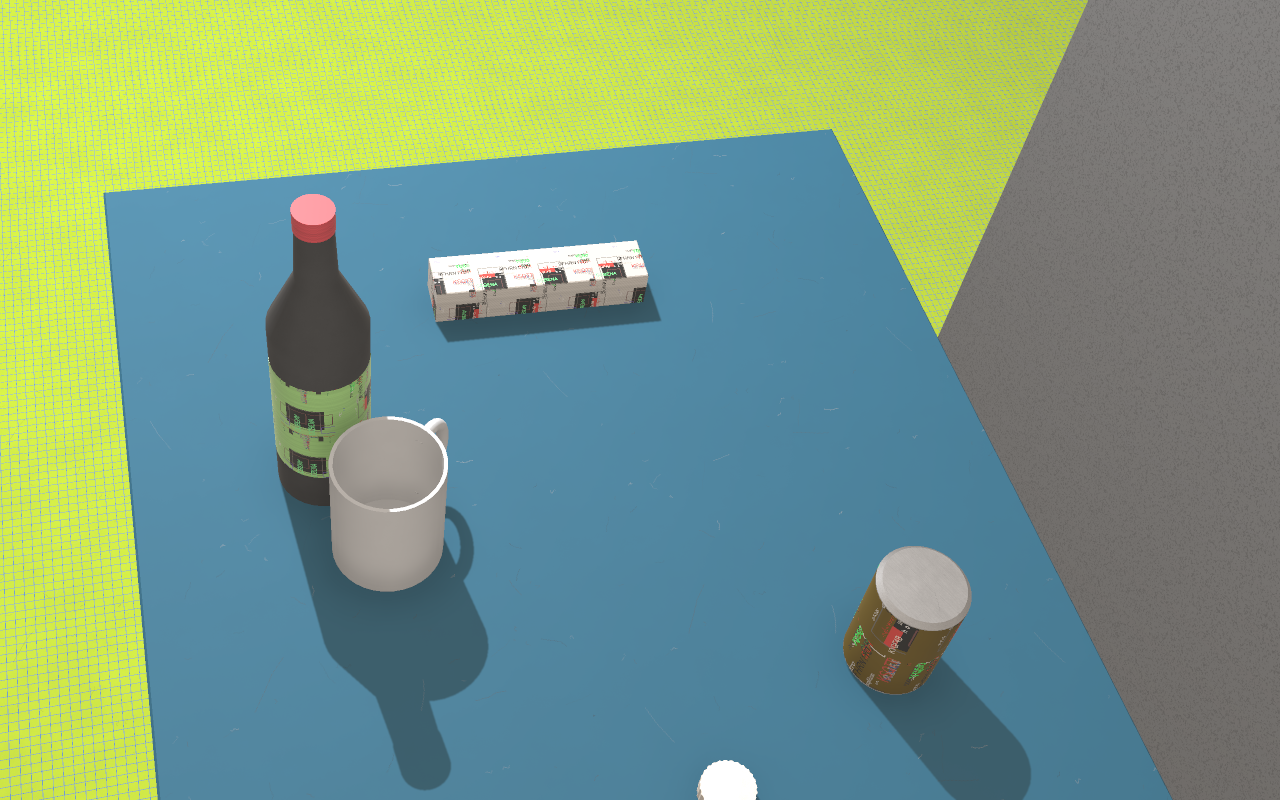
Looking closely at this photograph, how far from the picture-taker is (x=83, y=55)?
2404mm

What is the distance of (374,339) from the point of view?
1.337 metres

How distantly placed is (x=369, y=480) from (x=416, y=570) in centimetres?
8.6

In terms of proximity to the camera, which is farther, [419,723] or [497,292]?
[497,292]

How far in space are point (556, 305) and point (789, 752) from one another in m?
0.471

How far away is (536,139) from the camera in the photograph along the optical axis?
2.428 m

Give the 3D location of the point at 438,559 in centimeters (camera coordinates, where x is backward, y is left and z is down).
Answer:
(-119.7, 16.2, 12.8)

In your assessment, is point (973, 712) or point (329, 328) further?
point (973, 712)

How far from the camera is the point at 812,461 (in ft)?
4.328

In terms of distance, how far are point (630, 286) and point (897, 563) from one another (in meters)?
0.400

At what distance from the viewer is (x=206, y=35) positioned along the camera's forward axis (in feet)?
8.120

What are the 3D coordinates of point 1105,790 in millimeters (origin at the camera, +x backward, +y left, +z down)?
(-1158, -361, 303)

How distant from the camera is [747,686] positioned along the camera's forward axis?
46.11 inches

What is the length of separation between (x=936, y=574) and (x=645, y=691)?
9.48 inches

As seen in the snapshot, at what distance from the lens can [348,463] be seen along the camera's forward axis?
1161mm

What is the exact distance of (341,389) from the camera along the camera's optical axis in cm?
111.1

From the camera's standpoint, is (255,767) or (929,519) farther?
(929,519)
